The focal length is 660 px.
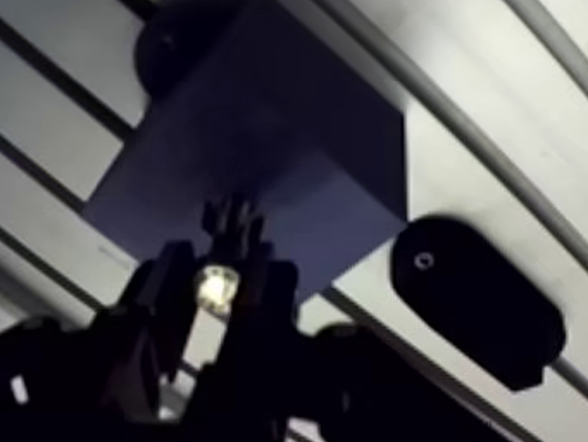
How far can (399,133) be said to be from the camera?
0.229m

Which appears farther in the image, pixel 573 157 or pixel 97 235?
pixel 97 235

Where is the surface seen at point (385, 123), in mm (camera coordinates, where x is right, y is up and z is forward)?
(31, 34, 226)

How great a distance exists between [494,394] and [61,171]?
245 millimetres

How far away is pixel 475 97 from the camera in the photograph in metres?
0.238

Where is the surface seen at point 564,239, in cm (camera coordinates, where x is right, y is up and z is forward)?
(12.0, -0.9, 27.8)

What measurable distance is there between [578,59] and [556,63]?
0.012m

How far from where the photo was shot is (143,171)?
0.626ft

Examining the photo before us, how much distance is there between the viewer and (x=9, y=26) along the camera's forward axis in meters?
0.252

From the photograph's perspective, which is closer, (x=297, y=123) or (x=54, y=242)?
(x=297, y=123)

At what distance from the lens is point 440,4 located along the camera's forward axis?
0.219 m

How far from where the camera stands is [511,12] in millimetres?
217

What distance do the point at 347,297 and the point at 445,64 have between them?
0.414 feet

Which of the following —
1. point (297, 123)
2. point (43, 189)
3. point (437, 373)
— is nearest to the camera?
point (297, 123)

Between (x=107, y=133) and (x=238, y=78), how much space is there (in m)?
0.117

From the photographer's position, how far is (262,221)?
0.198 m

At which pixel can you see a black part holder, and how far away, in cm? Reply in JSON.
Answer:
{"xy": [476, 301], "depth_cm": 27.8}

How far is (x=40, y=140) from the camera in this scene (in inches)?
10.88
